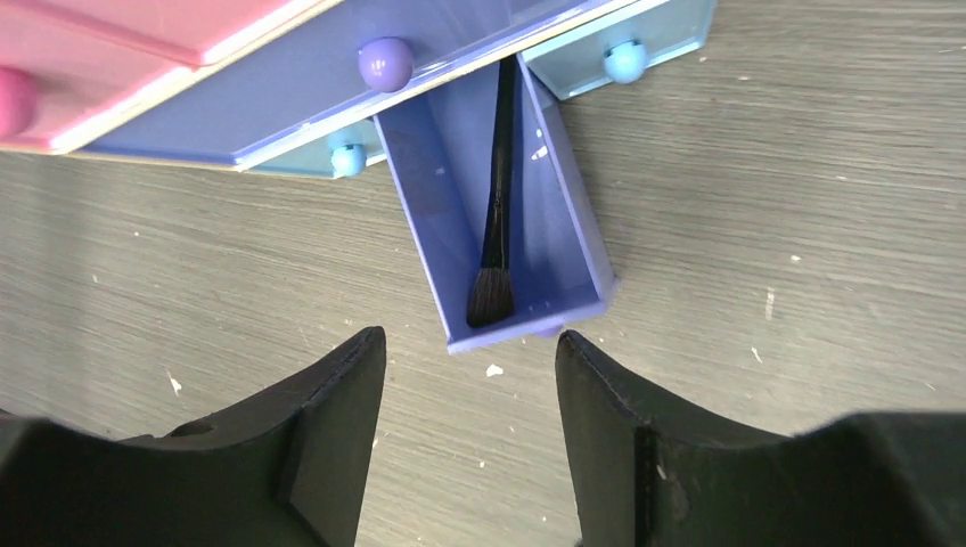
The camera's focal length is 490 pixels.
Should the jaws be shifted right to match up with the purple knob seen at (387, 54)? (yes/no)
No

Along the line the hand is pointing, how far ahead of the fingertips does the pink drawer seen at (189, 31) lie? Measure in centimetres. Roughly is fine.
The fingertips would come level with the pink drawer seen at (189, 31) after a forward move of 5 cm.

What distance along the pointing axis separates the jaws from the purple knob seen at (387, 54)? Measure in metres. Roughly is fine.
The gripper's remaining advance to be level with the purple knob seen at (387, 54) is 0.08 m.

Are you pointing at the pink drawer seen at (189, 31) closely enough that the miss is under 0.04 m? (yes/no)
No

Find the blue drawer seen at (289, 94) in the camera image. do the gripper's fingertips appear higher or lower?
The gripper's fingertips are lower in the camera image.

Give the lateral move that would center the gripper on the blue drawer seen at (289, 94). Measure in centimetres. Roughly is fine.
Lining my fingers up with the blue drawer seen at (289, 94) takes a sideways move of 7 cm left.

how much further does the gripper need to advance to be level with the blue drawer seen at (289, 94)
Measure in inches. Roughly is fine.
Along the gripper's pointing direction, the blue drawer seen at (289, 94) lies ahead of the fingertips by 4 in.

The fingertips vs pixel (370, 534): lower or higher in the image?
In the image, the fingertips appear higher than pixel (370, 534).

